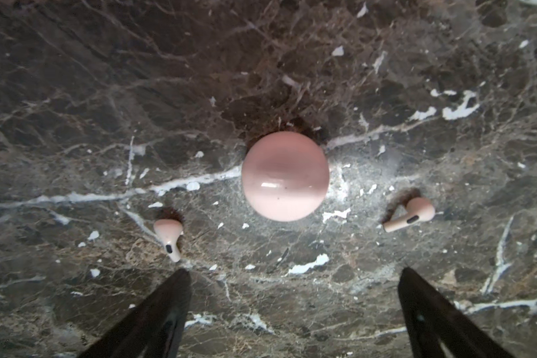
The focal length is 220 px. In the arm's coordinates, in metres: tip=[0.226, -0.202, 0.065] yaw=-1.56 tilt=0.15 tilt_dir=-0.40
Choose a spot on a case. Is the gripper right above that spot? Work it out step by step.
Case: at (285, 175)
Spot straight below the gripper: (284, 206)
Gap right in the image ≈ 0.000 m
Gap up in the image ≈ 0.032 m
Image right, in the arm's axes = (cos(yaw), sin(yaw)) = (cos(-1.56), sin(-1.56)) = (0.011, -1.000)
Image up, in the arm's axes = (-sin(yaw), cos(yaw)) = (1.000, 0.011)
Move = gap right · image right + gap up · image up = 0.000 · (0.011, -1.000) + 0.032 · (1.000, 0.011) = (0.032, 0.000) m
New position = tip + move = (0.226, -0.202) + (0.032, 0.000) = (0.258, -0.202) m
Distance to move = √(0.032² + 0.000²) = 0.032 m
Lined up (within 0.02 m)? 0.032 ≥ 0.02, so no
